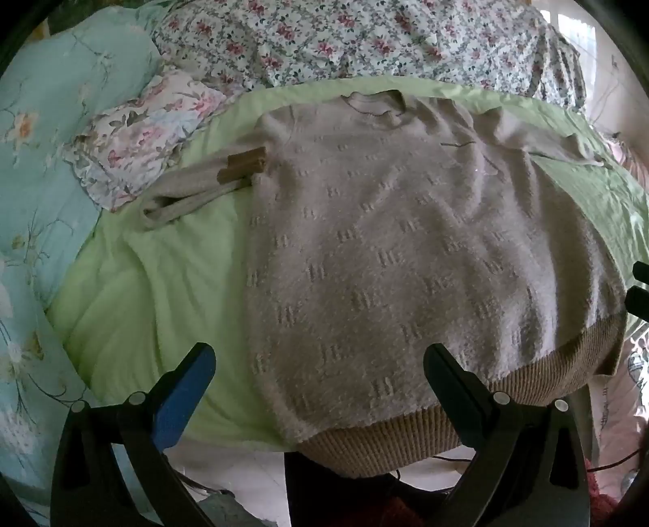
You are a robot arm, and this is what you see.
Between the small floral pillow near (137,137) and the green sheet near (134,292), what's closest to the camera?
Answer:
The green sheet.
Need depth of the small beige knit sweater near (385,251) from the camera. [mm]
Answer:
234 mm.
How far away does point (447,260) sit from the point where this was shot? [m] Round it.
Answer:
0.22 m.
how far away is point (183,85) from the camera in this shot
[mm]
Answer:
415 mm.
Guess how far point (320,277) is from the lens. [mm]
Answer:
229 mm.
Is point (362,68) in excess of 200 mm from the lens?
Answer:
Yes.
